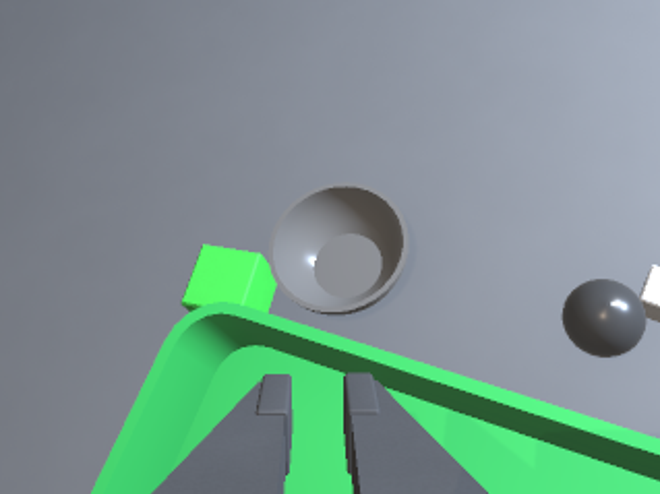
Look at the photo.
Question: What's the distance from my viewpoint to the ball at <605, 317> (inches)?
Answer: 13.1 in.

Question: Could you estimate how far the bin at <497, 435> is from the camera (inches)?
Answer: 14.0 in.

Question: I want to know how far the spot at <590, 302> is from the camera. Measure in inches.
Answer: 13.3 in.

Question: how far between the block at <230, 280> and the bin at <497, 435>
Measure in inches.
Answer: 6.6 in.

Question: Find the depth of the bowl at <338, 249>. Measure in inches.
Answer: 16.6 in.

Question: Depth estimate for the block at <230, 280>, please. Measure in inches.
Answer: 15.3 in.

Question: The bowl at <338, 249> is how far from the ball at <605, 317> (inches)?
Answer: 6.3 in.

